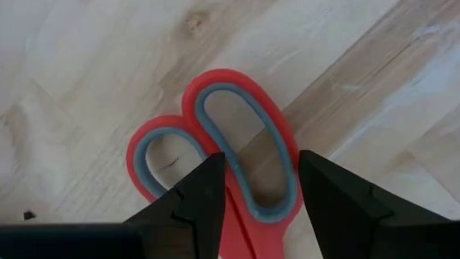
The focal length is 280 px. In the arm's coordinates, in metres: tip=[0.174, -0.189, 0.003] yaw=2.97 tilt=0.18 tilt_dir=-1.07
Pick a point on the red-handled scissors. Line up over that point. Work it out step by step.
Red-handled scissors: at (232, 151)
Going straight down, the gripper lands at: (261, 146)
Gap right in the picture ~ -0.013 m
Gap up in the picture ~ -0.002 m
Picture right, in the arm's axes = (cos(yaw), sin(yaw)) = (cos(2.97), sin(2.97)) = (-0.985, 0.171)
Picture up, in the arm's axes = (-sin(yaw), cos(yaw)) = (-0.171, -0.985)
Move = gap right * picture right + gap up * picture up = -0.013 * (-0.985, 0.171) + (-0.002) * (-0.171, -0.985) = (0.013, 0.000) m
Target = tip + move = (0.174, -0.189) + (0.013, 0.000) = (0.187, -0.189) m
Length of the move = sqrt(0.013**2 + 0.000**2) = 0.013 m
Lined up already (within 0.02 m)? 0.013 < 0.02, so yes
